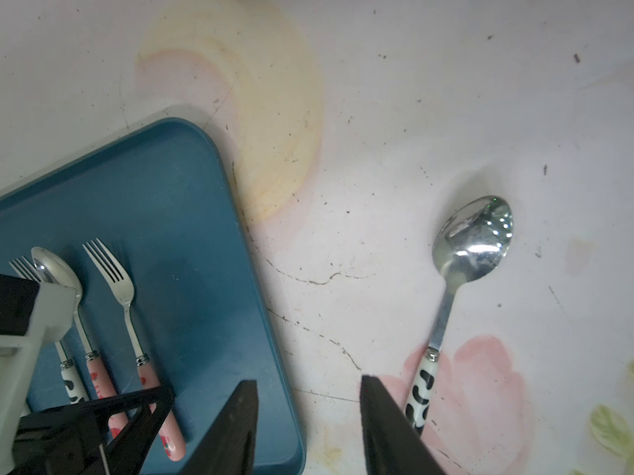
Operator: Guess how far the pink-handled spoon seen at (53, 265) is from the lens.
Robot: It's about 8.6 inches away.
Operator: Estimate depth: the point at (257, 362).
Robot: Around 8.3 inches.
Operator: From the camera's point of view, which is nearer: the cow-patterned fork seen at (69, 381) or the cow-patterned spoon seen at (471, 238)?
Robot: The cow-patterned spoon is in front.
